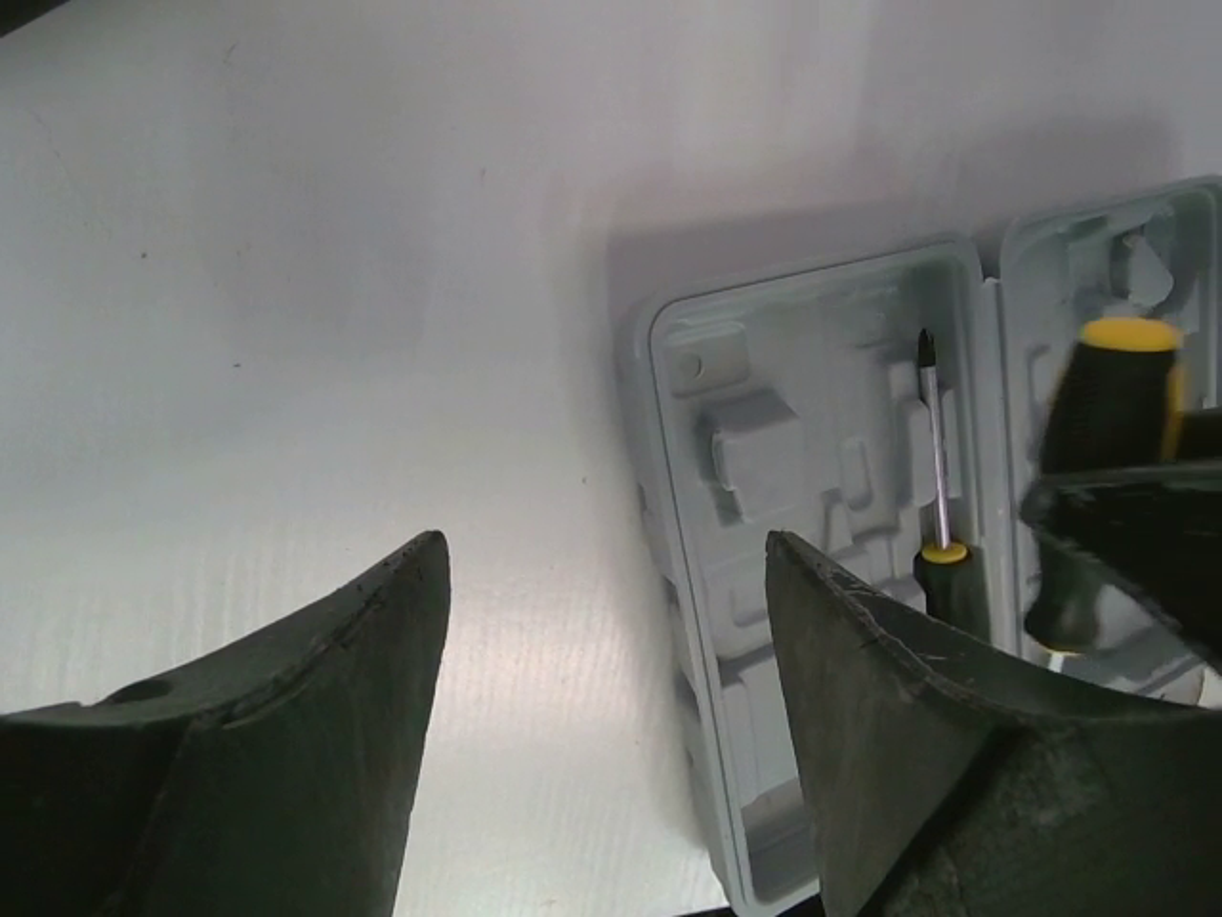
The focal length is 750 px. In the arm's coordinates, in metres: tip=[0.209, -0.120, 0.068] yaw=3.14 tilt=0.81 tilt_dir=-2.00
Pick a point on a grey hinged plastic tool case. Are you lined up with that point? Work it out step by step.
Grey hinged plastic tool case: at (774, 411)
Where the gripper would land if it went straight down: (520, 497)
Gap right in the image ≈ 0.072 m
Gap up in the image ≈ 0.022 m
Image right, in the arm's axes = (cos(yaw), sin(yaw)) = (cos(3.14), sin(3.14)) = (-1.000, 0.002)
Image up, in the arm's axes = (-sin(yaw), cos(yaw)) = (-0.002, -1.000)
Move = gap right * image right + gap up * image up = 0.072 * (-1.000, 0.002) + 0.022 * (-0.002, -1.000) = (-0.072, -0.022) m
Target = tip + move = (0.209, -0.120) + (-0.072, -0.022) = (0.137, -0.142) m
Length of the move = sqrt((-0.072)^2 + (-0.022)^2) = 0.075 m
Lined up (within 0.02 m)? 0.075 >= 0.02, so no
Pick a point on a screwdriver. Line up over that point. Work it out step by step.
Screwdriver: at (944, 564)
Where the gripper would land if it went straight down: (520, 497)
Gap right in the image ≈ 0.137 m
Gap up in the image ≈ -0.031 m
Image right, in the arm's axes = (cos(yaw), sin(yaw)) = (cos(3.14), sin(3.14)) = (-1.000, 0.002)
Image up, in the arm's axes = (-sin(yaw), cos(yaw)) = (-0.002, -1.000)
Move = gap right * image right + gap up * image up = 0.137 * (-1.000, 0.002) + (-0.031) * (-0.002, -1.000) = (-0.137, 0.031) m
Target = tip + move = (0.209, -0.120) + (-0.137, 0.031) = (0.072, -0.089) m
Length of the move = sqrt((-0.137)^2 + 0.031^2) = 0.140 m
Lined up before moving (within 0.02 m)? 0.140 >= 0.02, so no
